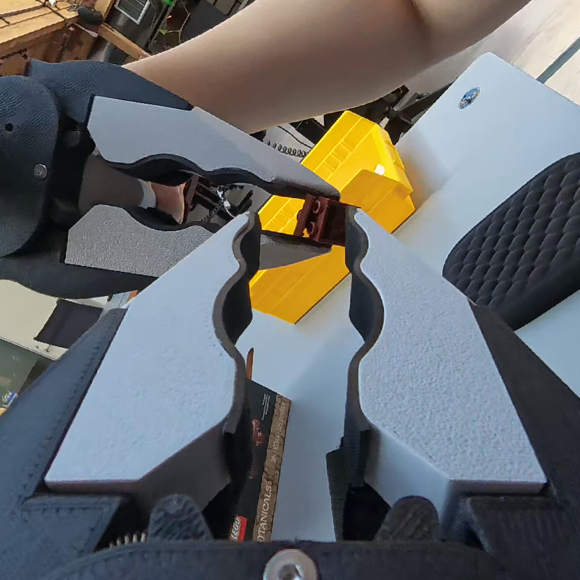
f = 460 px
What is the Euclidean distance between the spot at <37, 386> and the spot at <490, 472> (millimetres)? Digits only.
72

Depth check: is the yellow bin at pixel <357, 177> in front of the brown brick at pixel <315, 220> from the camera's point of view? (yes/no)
no

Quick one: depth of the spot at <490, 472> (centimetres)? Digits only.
6.6

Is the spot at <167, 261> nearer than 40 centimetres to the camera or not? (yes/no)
yes

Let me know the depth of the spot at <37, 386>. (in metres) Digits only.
0.081

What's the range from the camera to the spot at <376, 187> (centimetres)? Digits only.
56.6

